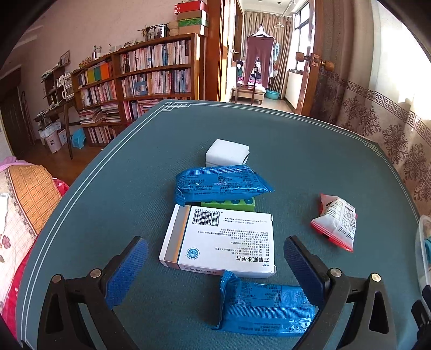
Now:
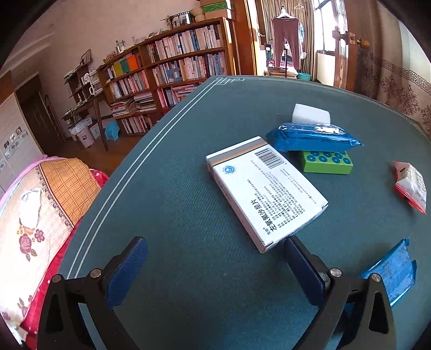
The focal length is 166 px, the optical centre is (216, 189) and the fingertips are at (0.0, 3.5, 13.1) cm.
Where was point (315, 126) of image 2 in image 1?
[219, 169]
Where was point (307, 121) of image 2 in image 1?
[220, 160]
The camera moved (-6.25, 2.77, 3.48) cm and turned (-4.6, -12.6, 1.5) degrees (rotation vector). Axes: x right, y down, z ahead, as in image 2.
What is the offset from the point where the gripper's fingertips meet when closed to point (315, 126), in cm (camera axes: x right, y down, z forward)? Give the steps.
Match in image 1: (219, 169)
Lens distortion: too large to triangulate
Depth: about 14.5 cm
Right of the camera: about 10.5 cm
Down from the camera: about -6.6 cm
Offset = (right, down, depth) - fingertips = (10.5, -6.6, 14.5) - (0.0, 3.5, 13.1) = (10.5, -10.1, 1.4) cm
Would the fingertips close on that exact spot? no
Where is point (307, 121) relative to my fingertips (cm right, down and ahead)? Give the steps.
Match in image 1: (220, 160)
Lens distortion: too large to triangulate
Depth: about 17.2 cm
Right of the camera: about 11.3 cm
Down from the camera: about -8.5 cm
Offset = (right, down, depth) - fingertips = (11.3, -8.5, 17.2) - (0.0, 3.5, 13.1) = (11.3, -12.0, 4.1) cm
Would the fingertips close on that exact spot? no
